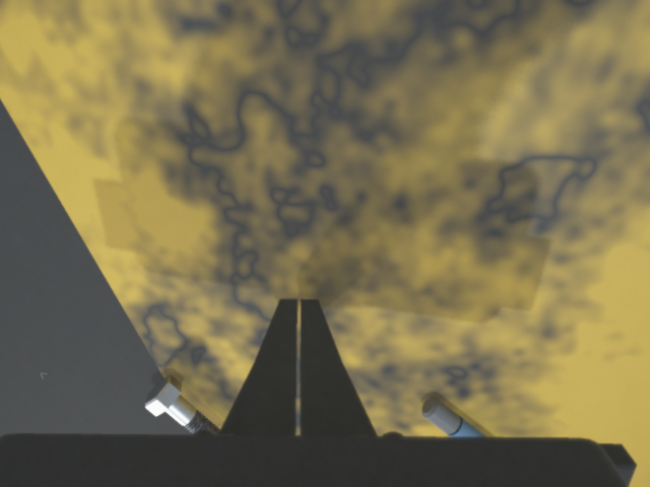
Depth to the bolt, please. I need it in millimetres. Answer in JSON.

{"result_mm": 186}

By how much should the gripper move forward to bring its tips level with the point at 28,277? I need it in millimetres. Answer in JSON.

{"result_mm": 21}

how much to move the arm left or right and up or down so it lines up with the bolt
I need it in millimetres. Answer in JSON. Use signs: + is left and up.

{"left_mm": 45, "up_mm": -46}

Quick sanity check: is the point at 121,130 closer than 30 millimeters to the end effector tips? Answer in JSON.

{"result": false}

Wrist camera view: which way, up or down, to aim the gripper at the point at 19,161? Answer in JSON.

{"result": "up"}

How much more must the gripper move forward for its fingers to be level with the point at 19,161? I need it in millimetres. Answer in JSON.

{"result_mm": 15}

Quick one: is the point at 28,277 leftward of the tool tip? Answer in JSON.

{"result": true}

